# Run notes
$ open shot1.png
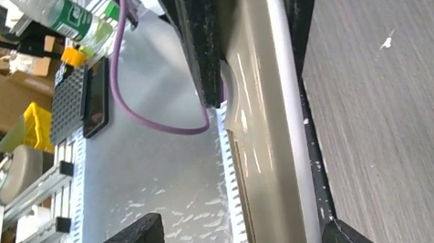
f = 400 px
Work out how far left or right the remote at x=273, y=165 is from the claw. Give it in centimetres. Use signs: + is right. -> 1.0
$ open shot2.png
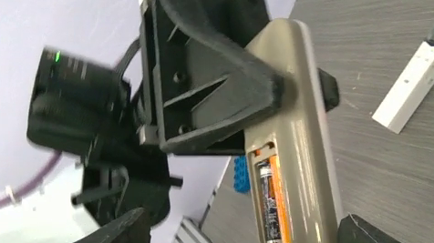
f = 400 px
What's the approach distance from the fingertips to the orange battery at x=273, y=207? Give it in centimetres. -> 1.5
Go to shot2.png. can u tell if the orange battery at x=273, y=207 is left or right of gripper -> right
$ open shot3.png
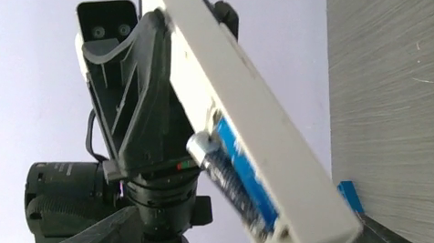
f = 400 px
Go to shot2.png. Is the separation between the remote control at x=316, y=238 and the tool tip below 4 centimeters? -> Yep.
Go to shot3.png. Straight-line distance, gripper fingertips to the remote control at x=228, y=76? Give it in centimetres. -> 5.4
